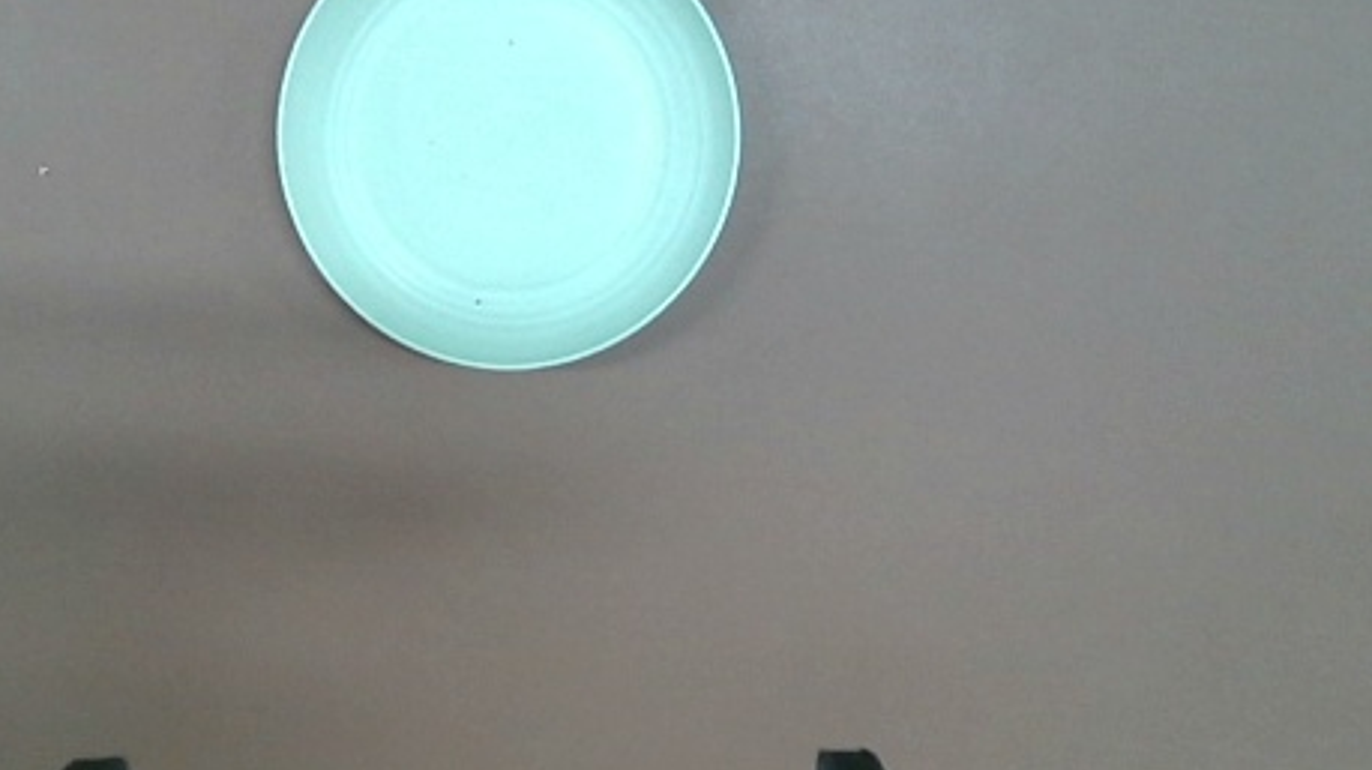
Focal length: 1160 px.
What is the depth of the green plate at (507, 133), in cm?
56.2
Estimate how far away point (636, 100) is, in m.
0.571
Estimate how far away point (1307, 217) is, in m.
0.573
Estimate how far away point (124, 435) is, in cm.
61.2
